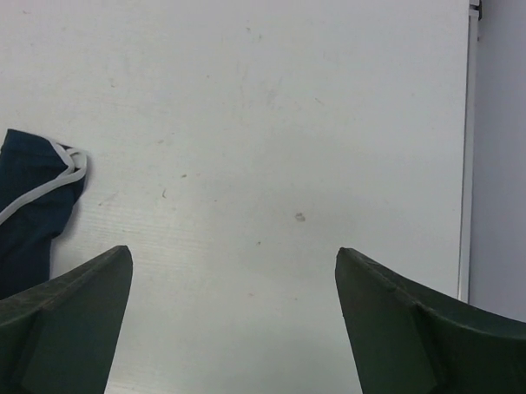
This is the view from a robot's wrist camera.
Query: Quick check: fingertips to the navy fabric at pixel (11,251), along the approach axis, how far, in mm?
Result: 119 millimeters
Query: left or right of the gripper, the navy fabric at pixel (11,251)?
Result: Left
